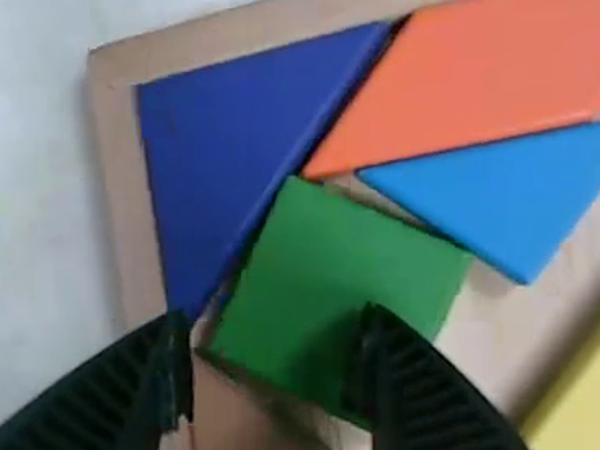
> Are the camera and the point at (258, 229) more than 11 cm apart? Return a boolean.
True
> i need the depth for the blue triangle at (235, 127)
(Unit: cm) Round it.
15 cm.
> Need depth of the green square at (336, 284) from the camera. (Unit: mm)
145 mm.
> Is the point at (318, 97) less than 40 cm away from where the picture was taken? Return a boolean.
True
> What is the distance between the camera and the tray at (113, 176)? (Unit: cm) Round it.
16 cm.
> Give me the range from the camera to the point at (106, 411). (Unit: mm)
105 mm.
